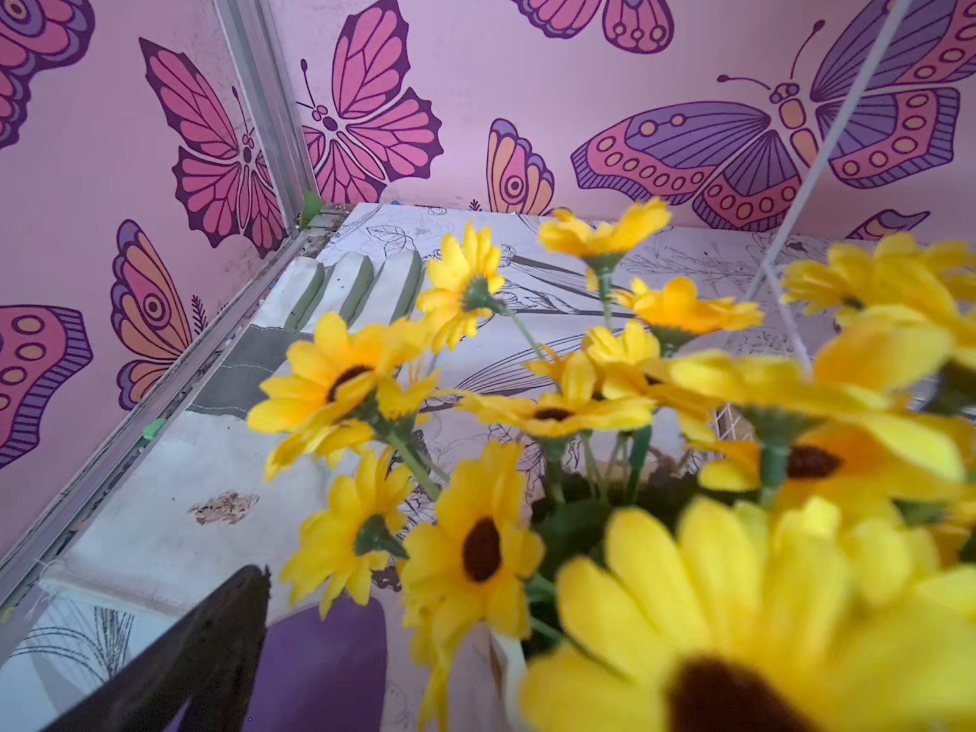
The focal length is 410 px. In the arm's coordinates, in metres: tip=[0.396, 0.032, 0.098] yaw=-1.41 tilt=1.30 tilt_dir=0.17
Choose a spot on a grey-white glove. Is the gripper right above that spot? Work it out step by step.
Grey-white glove: pixel (348, 285)
Where the gripper would land: (476, 684)
Offset right in the picture: about -0.099 m
Offset up in the picture: about 0.236 m
Picture right, in the arm's axes = (cos(yaw), sin(yaw)) = (cos(-1.41), sin(-1.41)) = (0.160, -0.987)
Picture up, in the arm's axes = (-sin(yaw), cos(yaw)) = (0.987, 0.160)
Move = offset right * picture right + offset up * picture up = -0.099 * (0.160, -0.987) + 0.236 * (0.987, 0.160) = (0.217, 0.135) m
New position = tip + move = (0.396, 0.032) + (0.217, 0.135) = (0.613, 0.167) m
Length of the move = sqrt(0.217^2 + 0.135^2) = 0.256 m
Lined up (within 0.02 m)? 0.256 >= 0.02, so no
